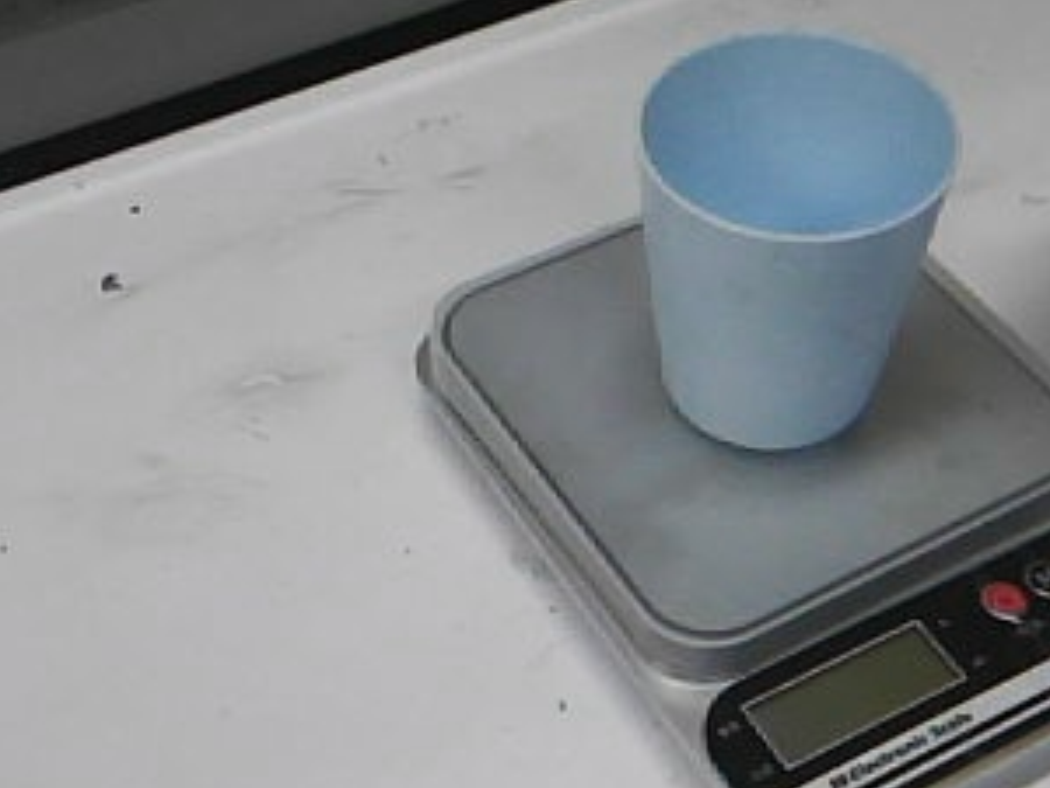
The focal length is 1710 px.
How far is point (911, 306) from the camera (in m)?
0.486
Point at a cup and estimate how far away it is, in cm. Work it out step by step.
Location: (796, 148)
Edge pixels: (798, 33), (798, 446)
Size in the image = 446 - 33 = 413 px
Physical size ≈ 10.1 cm
Distance = focal length * physical size / size in the image = 1710 * 10.1 / 413 = 41.8 cm
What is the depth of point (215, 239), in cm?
55.7
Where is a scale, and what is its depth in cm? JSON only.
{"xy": [904, 614], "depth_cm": 43.7}
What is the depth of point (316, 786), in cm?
43.2
